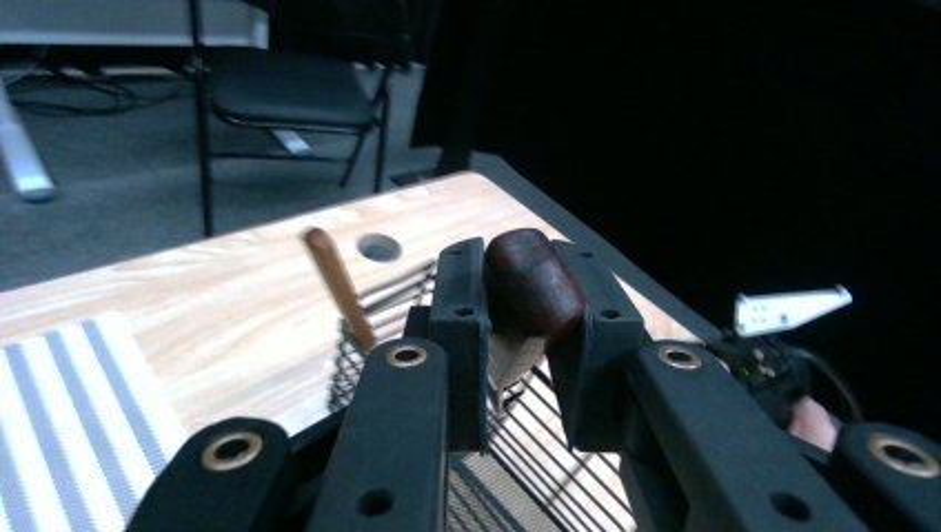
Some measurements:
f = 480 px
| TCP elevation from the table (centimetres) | 27.5 |
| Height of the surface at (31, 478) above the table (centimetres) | 0.0 |
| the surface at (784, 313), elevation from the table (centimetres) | 13.4 |
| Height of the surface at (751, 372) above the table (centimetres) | 7.9 |
